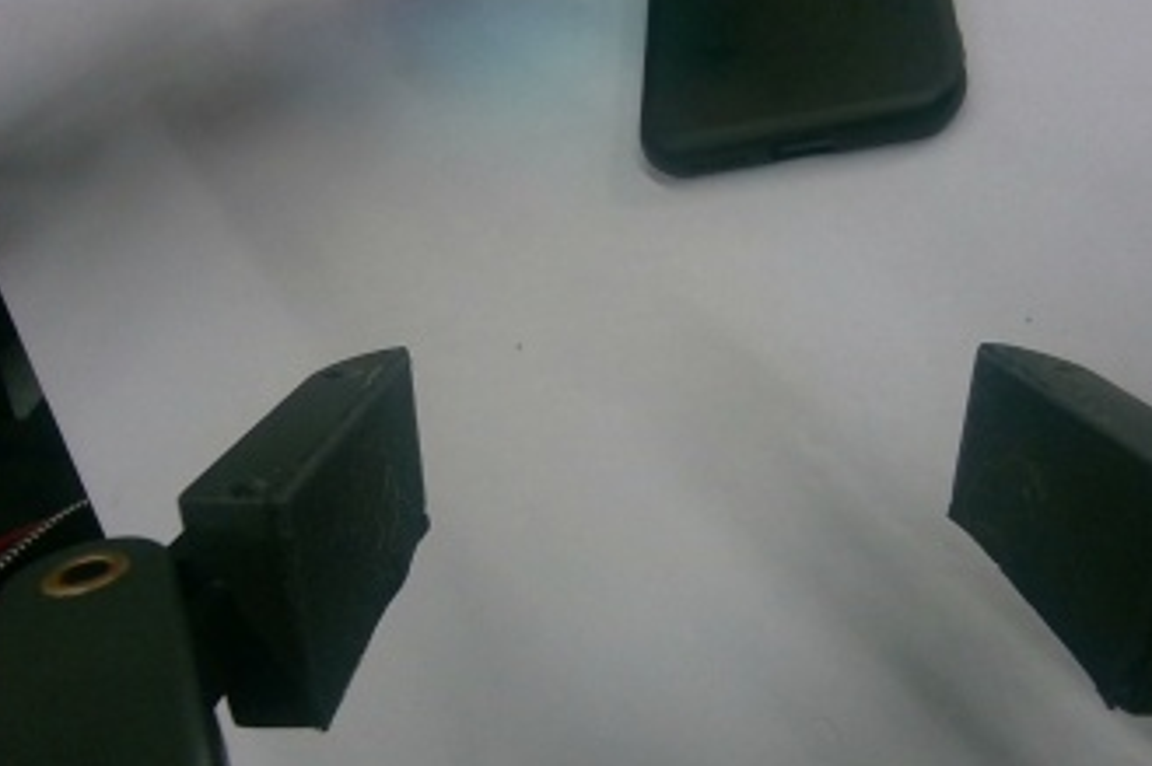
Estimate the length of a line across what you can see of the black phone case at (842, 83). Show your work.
Real size ≈ 7.7 cm
Edge pixels: (646, 83), (964, 83)
Size in the image = 964 - 646 = 318 px
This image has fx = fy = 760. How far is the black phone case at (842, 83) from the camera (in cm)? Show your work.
Depth = focal length * real size / size in the image = 760 * 7.7 / 318 = 18.4 cm
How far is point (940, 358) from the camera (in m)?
0.15
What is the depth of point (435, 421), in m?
0.18
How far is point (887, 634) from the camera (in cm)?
13.4
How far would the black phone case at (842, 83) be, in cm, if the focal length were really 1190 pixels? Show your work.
Depth = focal length * real size / size in the image = 1190 * 7.7 / 318 = 28.8 cm
